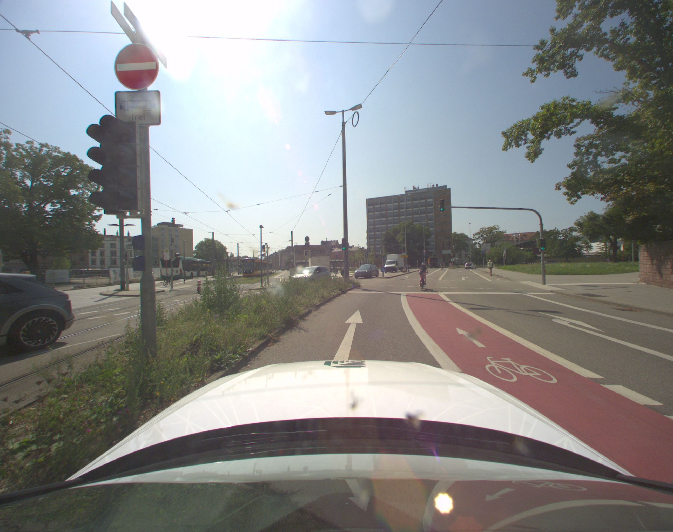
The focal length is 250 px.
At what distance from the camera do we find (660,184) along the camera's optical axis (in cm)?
1255

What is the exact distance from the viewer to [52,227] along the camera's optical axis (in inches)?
1340

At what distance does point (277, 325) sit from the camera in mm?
5580

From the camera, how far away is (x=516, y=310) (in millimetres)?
8256

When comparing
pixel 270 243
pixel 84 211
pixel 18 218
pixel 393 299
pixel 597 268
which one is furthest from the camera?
pixel 84 211

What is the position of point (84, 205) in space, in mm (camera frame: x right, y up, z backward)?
(-41044, 9266, -40274)

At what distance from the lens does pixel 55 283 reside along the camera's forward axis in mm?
5426

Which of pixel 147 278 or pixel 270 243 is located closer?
pixel 270 243

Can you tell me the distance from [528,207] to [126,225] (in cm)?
2874

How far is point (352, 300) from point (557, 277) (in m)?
20.5

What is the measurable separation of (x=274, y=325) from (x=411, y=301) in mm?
6361

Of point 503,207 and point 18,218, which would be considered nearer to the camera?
point 503,207

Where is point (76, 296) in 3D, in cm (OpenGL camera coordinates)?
(-605, -73, -574)

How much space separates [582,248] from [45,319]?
106797 millimetres

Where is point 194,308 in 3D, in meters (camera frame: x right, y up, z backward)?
(-3.79, -1.12, -6.50)

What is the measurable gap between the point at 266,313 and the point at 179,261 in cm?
3256

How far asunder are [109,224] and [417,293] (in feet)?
71.6

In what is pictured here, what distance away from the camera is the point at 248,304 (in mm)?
8265

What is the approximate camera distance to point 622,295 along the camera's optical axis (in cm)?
1068

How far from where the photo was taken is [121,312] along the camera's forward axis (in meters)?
9.17

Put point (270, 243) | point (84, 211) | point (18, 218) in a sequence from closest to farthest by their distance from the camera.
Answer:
point (270, 243)
point (18, 218)
point (84, 211)

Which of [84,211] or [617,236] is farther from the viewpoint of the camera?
[84,211]

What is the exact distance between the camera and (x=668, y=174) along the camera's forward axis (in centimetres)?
1246
